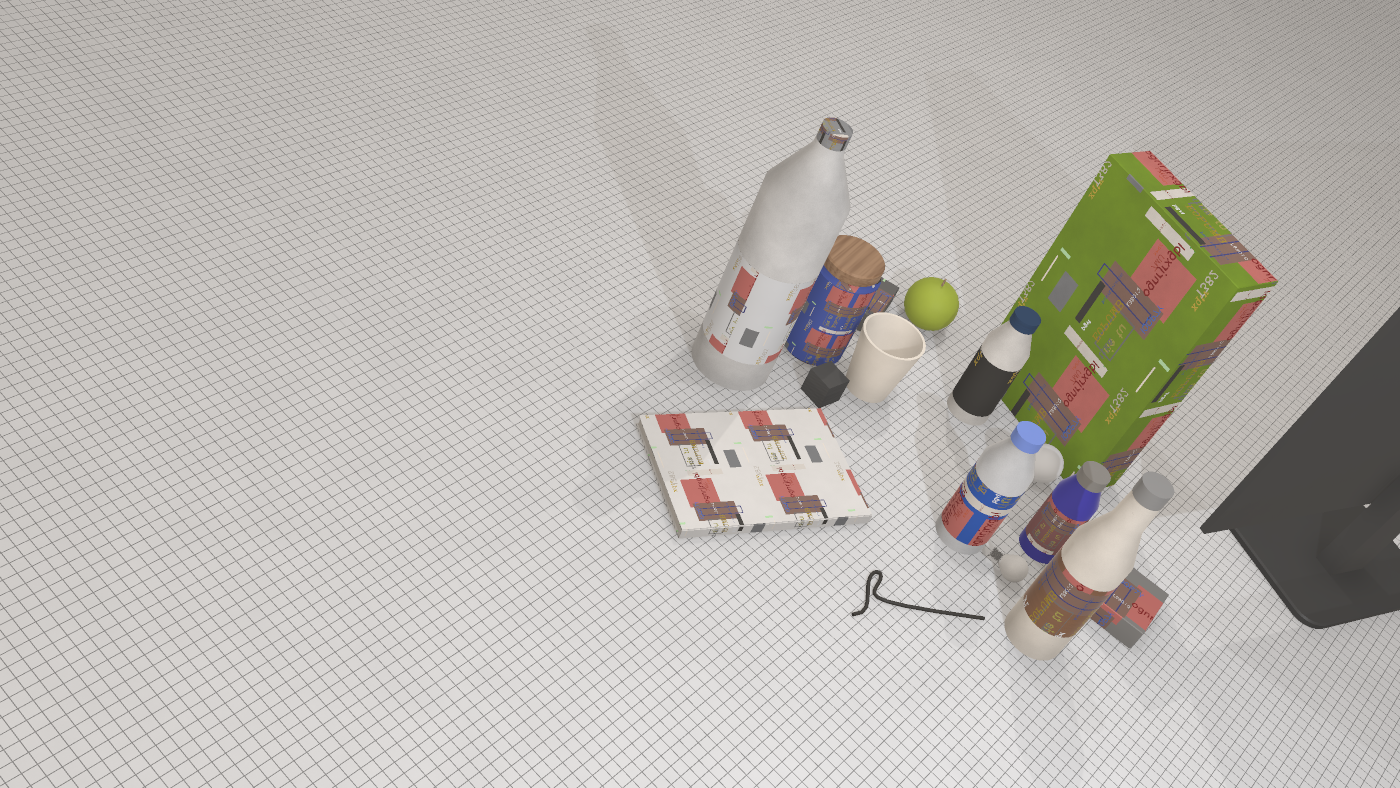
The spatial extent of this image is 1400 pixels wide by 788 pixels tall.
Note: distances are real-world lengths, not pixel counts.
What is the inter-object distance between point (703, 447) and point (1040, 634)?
0.366 m

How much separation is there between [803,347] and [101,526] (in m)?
0.723

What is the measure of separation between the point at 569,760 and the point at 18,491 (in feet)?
1.610

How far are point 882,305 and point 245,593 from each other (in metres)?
0.790

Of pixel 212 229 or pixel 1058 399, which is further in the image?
pixel 1058 399

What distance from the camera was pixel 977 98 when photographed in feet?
6.683

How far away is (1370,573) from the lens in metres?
1.536

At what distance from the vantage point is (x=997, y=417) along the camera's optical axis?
1.539 m

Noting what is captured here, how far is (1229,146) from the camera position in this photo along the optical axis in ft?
7.171

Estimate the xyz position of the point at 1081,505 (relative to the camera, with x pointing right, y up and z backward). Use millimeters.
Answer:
(374, -109, -1340)

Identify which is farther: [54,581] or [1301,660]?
[1301,660]

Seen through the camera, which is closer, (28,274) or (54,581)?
(54,581)

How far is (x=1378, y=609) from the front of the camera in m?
1.498

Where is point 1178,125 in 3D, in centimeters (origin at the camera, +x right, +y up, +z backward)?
(76.3, 42.8, -218.1)

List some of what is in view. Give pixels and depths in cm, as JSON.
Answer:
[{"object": "bottle", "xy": [990, 490], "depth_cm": 131.1}, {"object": "box", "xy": [1129, 313], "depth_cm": 138.9}]

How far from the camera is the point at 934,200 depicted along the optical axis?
5.932 ft

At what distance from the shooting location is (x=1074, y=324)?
4.766ft

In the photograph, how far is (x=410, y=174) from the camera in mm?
1514
